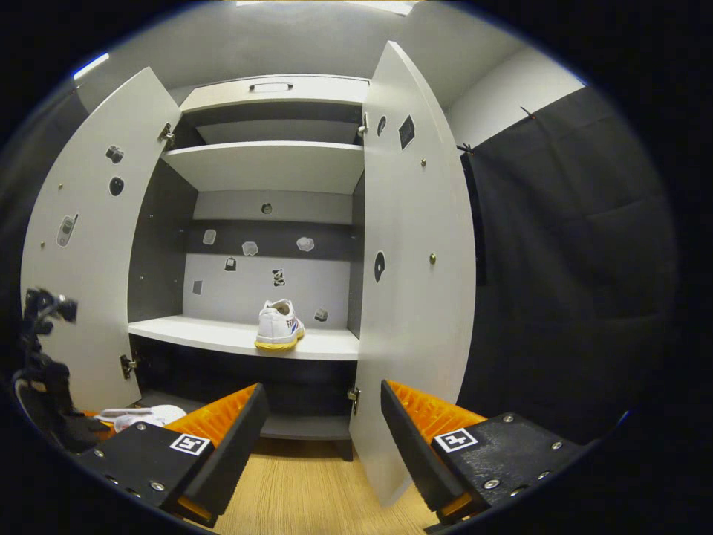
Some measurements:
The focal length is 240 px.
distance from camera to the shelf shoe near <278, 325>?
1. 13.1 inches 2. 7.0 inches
1. 13.1 inches

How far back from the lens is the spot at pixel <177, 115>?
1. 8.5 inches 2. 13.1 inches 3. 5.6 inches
2. 13.1 inches

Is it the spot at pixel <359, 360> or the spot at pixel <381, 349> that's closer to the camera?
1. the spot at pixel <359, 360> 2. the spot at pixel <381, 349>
2. the spot at pixel <381, 349>

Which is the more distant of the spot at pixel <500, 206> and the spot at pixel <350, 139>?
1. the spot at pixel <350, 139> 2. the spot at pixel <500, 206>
2. the spot at pixel <500, 206>

